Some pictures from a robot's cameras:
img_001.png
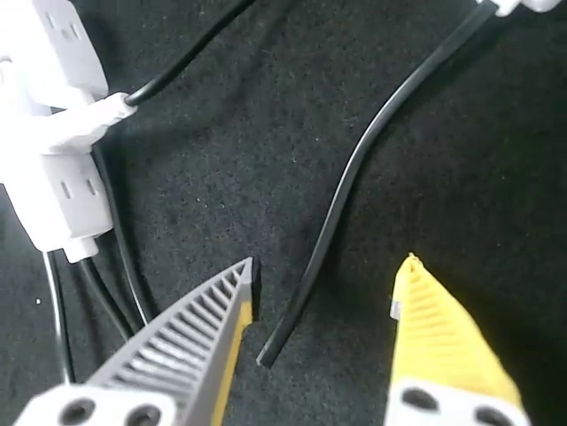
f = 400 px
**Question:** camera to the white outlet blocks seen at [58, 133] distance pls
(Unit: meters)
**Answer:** roughly 0.147 m

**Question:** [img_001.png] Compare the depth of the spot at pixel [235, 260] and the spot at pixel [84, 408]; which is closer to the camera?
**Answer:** the spot at pixel [84, 408]

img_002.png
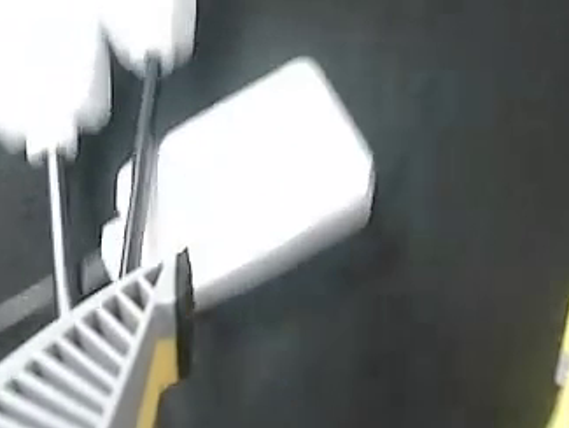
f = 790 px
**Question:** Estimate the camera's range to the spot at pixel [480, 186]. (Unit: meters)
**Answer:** roughly 0.181 m

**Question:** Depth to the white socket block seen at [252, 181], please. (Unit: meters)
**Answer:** roughly 0.165 m

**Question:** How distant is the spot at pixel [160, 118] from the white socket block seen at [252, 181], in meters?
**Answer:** roughly 0.039 m

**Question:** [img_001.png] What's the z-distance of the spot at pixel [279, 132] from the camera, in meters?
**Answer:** roughly 0.148 m

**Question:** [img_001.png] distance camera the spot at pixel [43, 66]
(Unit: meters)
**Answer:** roughly 0.155 m

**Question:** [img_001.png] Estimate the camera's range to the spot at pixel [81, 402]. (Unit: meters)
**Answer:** roughly 0.071 m

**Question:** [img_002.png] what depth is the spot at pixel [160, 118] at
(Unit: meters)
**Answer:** roughly 0.192 m

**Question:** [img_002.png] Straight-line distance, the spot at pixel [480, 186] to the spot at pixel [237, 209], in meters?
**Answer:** roughly 0.056 m

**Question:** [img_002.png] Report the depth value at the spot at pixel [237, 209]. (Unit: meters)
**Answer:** roughly 0.164 m

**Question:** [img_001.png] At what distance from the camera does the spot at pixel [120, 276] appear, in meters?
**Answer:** roughly 0.169 m

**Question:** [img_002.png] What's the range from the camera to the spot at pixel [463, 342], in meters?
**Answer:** roughly 0.172 m

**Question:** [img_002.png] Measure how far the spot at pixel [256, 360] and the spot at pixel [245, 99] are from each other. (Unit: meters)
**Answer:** roughly 0.056 m

